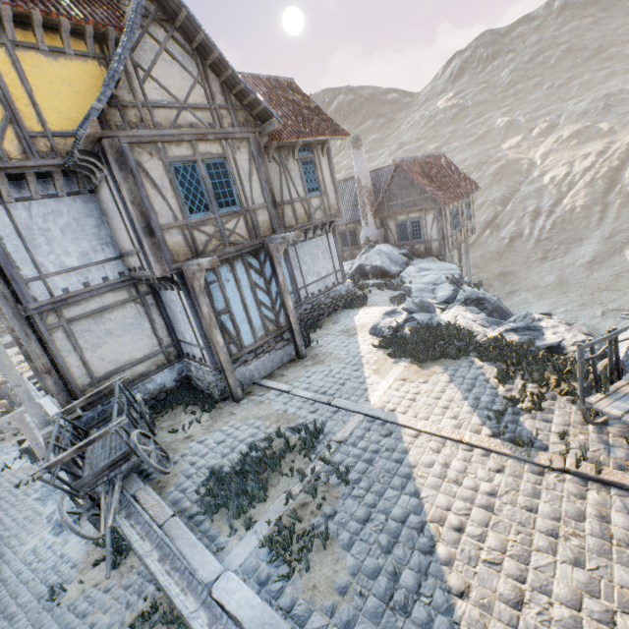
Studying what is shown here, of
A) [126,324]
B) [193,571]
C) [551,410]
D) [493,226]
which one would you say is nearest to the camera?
[193,571]

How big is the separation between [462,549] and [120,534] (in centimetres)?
843

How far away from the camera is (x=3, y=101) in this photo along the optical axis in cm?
670

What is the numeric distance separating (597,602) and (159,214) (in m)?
9.60

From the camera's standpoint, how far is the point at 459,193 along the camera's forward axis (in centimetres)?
1977

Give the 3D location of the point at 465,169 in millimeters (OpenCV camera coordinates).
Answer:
(27042, -25985, 56375)

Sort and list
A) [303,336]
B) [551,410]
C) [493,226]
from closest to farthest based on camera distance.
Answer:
[551,410] → [303,336] → [493,226]

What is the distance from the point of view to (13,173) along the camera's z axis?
7.01 meters

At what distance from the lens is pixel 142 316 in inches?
374

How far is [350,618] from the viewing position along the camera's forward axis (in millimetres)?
3754

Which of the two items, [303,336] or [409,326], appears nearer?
[409,326]

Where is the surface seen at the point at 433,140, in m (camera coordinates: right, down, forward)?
(28.03, -40.94, 73.81)

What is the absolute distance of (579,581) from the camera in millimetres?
3574

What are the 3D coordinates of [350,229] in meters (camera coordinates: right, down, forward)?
(2.67, -6.32, 23.39)

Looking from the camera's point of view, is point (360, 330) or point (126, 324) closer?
point (126, 324)

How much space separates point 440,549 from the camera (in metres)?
4.21

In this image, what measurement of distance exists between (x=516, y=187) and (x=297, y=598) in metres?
56.2

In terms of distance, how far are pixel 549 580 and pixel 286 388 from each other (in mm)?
6439

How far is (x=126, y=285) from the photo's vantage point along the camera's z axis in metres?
9.14

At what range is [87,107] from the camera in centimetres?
784

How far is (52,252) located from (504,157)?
64103mm

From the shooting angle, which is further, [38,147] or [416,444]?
[38,147]

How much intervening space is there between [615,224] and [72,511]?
4700cm
